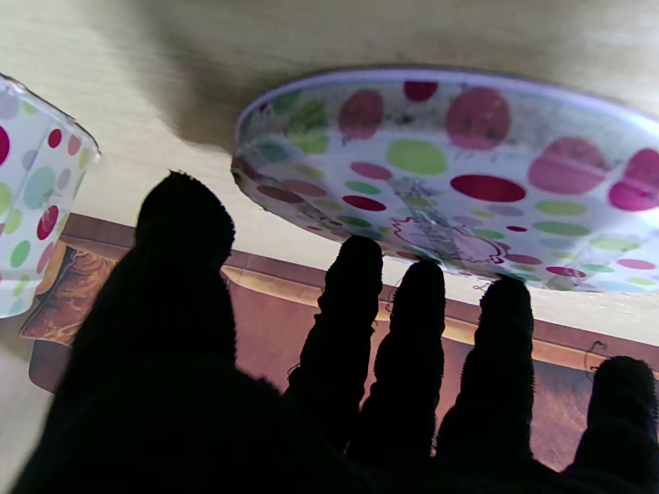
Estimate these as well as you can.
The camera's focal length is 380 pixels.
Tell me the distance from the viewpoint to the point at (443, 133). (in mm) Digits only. 59
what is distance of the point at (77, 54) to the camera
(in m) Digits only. 0.08
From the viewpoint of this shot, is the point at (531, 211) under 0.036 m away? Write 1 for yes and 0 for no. 0
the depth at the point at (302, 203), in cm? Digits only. 11
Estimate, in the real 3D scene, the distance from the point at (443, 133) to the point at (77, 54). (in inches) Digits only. 3
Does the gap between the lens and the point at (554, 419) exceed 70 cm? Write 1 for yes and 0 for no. 0
